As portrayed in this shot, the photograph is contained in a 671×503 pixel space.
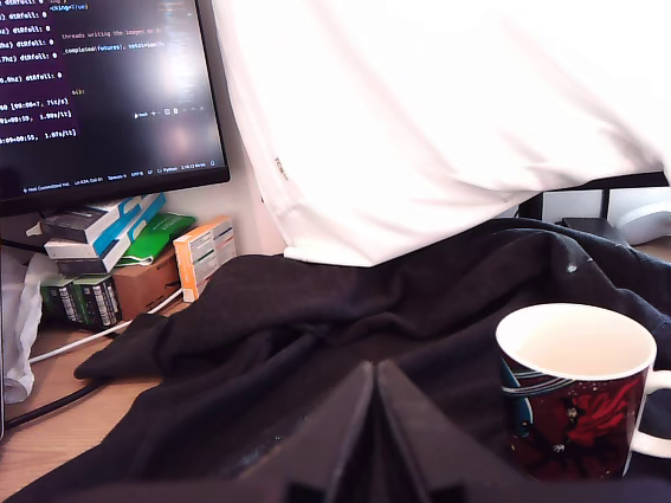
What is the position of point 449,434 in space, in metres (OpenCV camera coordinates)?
(0.020, 0.032, 0.092)

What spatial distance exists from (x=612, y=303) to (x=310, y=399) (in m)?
0.253

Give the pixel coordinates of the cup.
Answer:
(573, 391)

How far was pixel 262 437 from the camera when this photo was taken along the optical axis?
371mm

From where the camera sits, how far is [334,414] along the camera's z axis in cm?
10.1

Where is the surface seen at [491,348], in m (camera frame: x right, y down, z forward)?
(0.124, 0.077, 0.421)

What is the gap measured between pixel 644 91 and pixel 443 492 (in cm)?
41.4

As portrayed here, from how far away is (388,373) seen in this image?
0.400 ft

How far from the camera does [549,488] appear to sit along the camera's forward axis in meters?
0.055

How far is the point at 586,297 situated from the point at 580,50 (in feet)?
0.638

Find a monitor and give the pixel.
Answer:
[88,78]

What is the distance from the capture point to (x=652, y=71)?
389mm

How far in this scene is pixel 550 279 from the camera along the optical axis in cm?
47.7

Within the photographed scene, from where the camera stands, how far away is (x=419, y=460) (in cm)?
8.4

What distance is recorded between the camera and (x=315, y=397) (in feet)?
1.306
